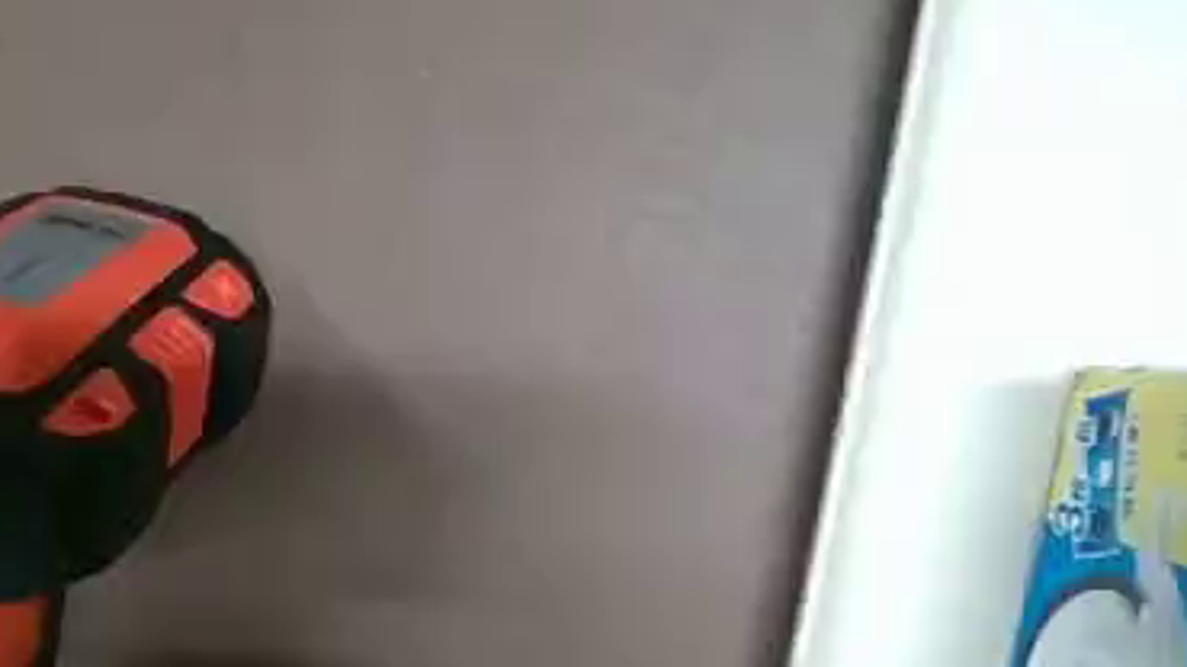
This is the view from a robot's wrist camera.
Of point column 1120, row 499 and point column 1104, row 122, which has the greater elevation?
point column 1120, row 499

